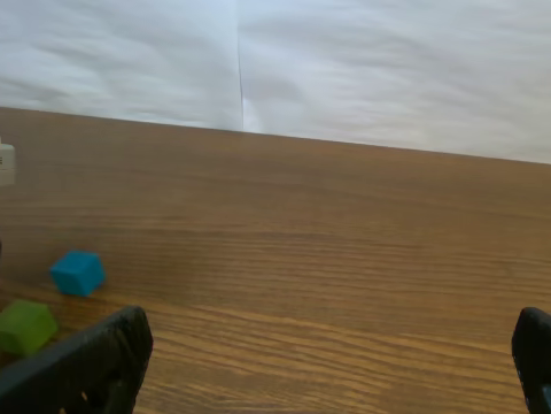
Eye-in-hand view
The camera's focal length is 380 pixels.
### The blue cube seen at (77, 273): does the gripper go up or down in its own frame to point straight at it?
Down

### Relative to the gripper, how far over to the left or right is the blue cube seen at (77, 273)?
Left 21.6 cm

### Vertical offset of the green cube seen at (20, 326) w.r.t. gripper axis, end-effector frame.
Down 11.9 cm

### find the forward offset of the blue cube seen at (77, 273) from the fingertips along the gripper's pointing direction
17.4 cm

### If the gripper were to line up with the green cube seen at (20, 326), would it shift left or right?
Left

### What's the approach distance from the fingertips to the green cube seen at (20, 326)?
11.3 cm

